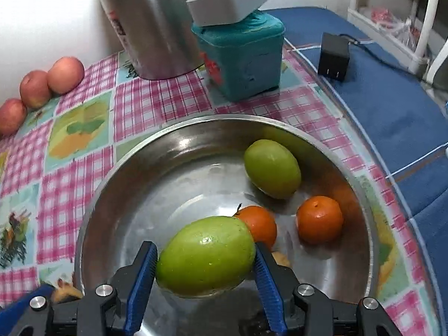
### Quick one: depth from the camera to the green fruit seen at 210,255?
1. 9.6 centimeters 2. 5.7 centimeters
1.

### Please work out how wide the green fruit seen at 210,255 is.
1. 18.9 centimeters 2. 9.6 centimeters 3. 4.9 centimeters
3.

